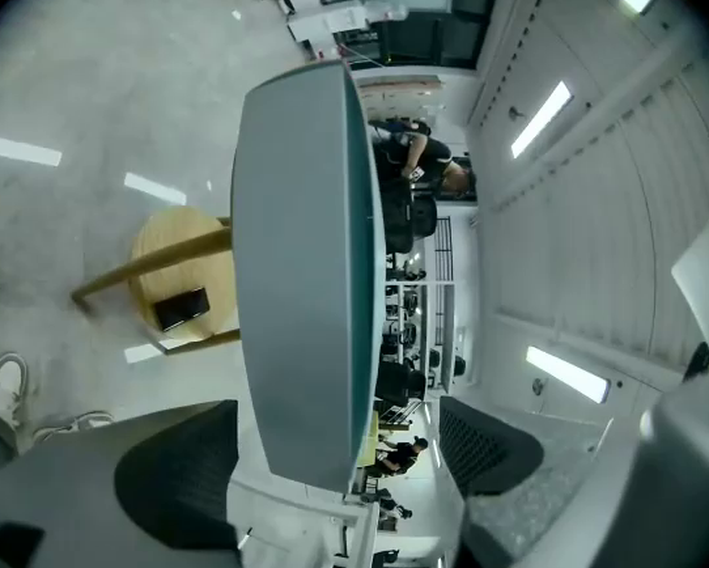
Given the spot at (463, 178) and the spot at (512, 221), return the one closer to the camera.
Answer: the spot at (463, 178)
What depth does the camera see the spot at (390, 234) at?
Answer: approximately 1.37 meters
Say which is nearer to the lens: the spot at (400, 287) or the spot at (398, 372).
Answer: the spot at (398, 372)
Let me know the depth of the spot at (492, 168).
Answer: approximately 3.07 meters
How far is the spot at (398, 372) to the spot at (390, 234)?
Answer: approximately 1.26 meters
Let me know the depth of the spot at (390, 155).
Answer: approximately 1.46 meters
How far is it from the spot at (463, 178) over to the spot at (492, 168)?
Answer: approximately 2.49 meters
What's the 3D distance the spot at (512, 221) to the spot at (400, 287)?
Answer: approximately 2.21 meters
